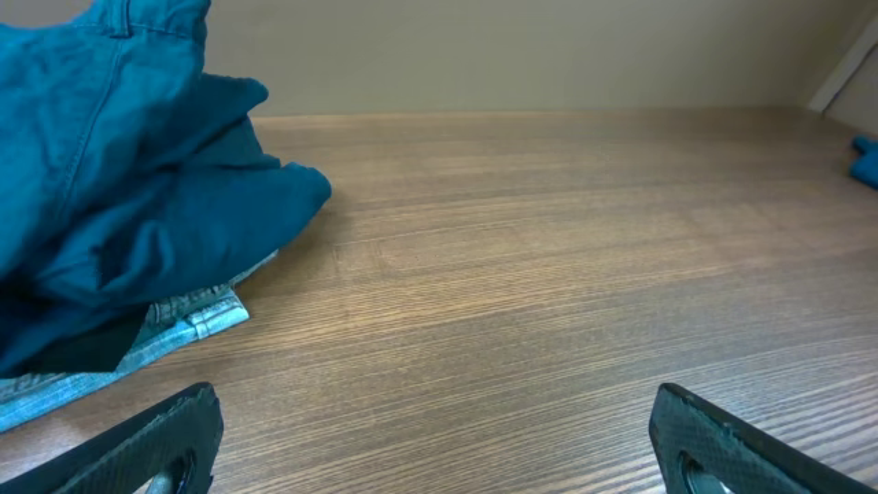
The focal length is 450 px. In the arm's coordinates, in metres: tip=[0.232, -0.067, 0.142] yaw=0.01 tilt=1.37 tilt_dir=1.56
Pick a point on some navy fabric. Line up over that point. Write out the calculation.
Navy fabric: at (151, 205)
Spot straight below the gripper: below the image
Gap right in the image: about -0.157 m
Gap up in the image: about 0.157 m
Image right, in the arm's axes = (cos(yaw), sin(yaw)) = (cos(0.01), sin(0.01)) = (1.000, 0.010)
Image up, in the arm's axes = (-sin(yaw), cos(yaw)) = (-0.010, 1.000)
Move = gap right * image right + gap up * image up = -0.157 * (1.000, 0.010) + 0.157 * (-0.010, 1.000) = (-0.159, 0.155) m
Goal = tip + move = (0.232, -0.067) + (-0.159, 0.155) = (0.073, 0.088) m
Length of the move = sqrt((-0.159)^2 + 0.155^2) = 0.222 m
Lined up already (within 0.02 m)? 0.222 >= 0.02, so no
